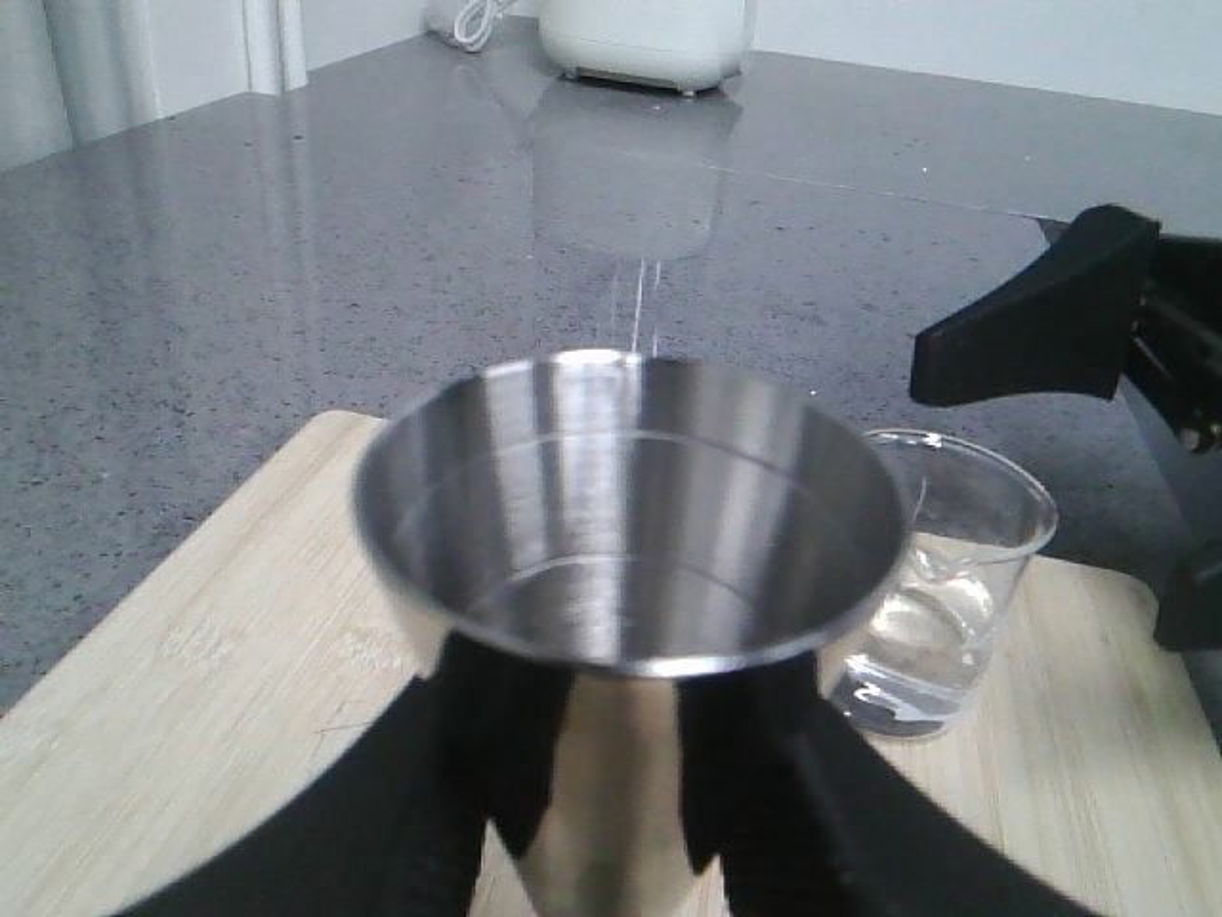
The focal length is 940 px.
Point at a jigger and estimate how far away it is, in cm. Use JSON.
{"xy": [608, 533], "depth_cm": 10.7}
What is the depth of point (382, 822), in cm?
7.2
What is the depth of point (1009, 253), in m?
0.627
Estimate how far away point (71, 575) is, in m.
0.273
